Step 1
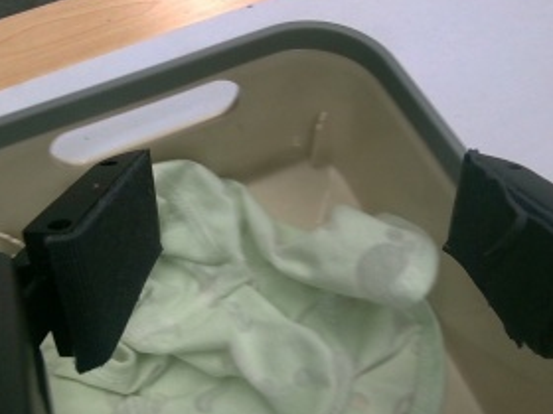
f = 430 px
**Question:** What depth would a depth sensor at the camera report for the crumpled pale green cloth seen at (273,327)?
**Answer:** Around 17.5 cm.

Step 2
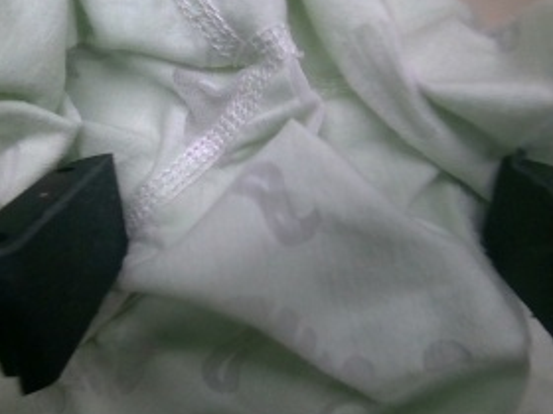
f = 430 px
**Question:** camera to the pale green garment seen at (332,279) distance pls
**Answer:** Around 8.1 cm.

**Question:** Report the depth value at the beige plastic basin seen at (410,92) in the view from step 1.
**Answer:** Around 15.9 cm.

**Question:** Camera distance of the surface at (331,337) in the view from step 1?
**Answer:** Around 18.8 cm.

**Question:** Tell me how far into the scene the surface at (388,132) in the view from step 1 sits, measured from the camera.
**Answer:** Around 17.9 cm.

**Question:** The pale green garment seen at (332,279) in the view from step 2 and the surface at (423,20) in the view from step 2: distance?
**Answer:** Around 6.0 cm.

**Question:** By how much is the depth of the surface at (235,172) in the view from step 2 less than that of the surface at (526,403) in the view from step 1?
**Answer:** 7.0 cm.

